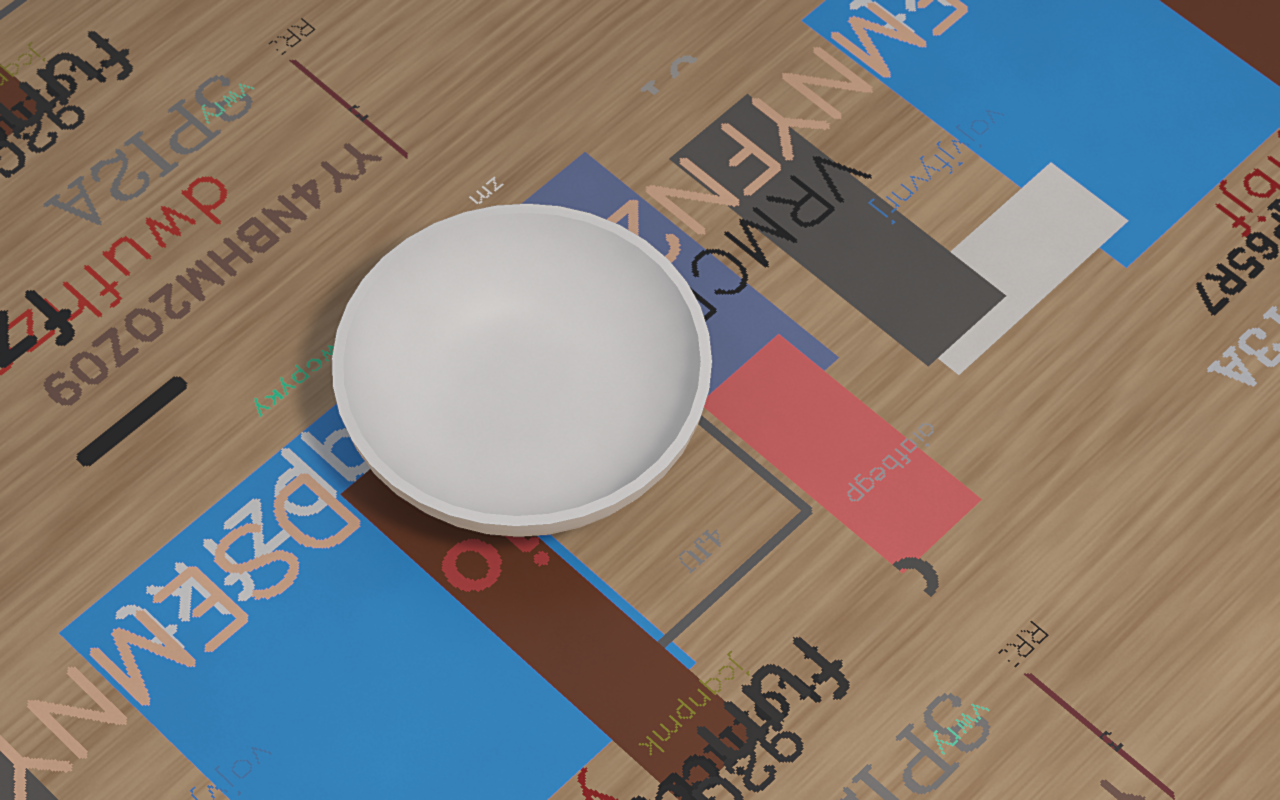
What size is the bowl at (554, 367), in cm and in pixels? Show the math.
True size ≈ 10.2 cm
Edges: (333, 382), (711, 358)
Apparent size = √((711 - 333)² + (382 - 358)²) = 379 px
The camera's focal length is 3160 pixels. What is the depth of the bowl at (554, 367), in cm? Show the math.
Depth = focal length × true size / apparent size = 3160 × 10.2 / 379 = 85.0 cm
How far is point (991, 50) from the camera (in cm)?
94.7
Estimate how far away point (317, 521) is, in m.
0.863
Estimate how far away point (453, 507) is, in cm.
83.0
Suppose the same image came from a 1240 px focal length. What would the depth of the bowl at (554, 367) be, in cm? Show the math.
Depth = focal length × true size / apparent size = 1240 × 10.2 / 379 = 33.4 cm
